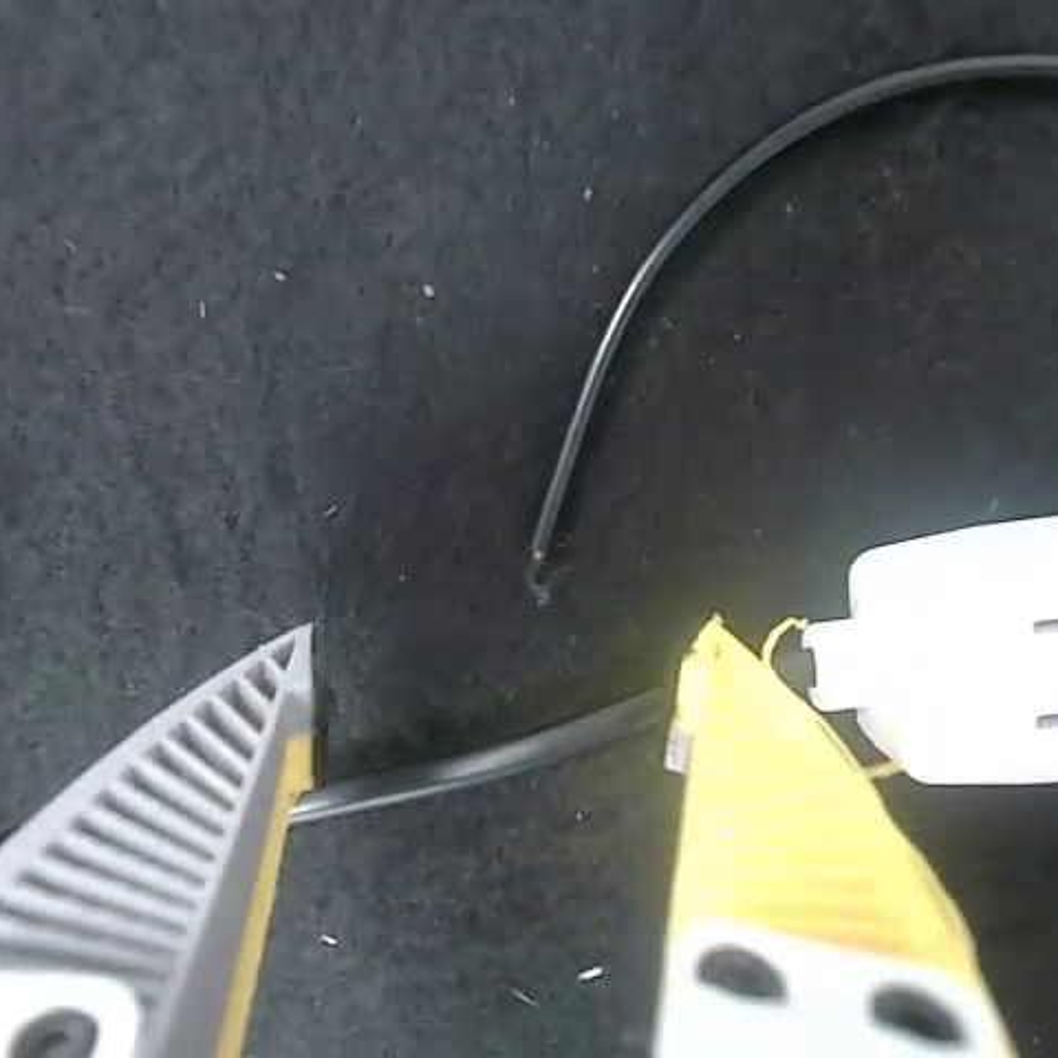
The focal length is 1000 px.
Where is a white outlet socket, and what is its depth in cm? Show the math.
Location: (1003, 660)
Opposite edges: (974, 528), (1001, 783)
Size in pixels = sqrt((1001 - 974)^2 + (783 - 528)^2) = 256 px
Physical size ≈ 3.2 cm
Distance from the camera = focal length * physical size / size in pixels = 1000 * 3.2 / 256 = 12.5 cm
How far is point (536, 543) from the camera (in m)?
0.14
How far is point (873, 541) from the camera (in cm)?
13.8
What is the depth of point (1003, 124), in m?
0.13
